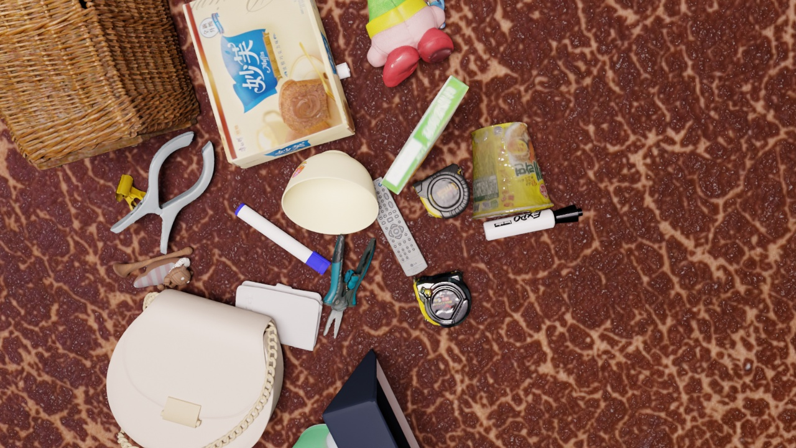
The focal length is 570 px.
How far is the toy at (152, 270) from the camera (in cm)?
76.9
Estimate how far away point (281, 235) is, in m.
0.753
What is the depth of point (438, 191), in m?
0.716
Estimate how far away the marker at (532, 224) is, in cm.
73.9
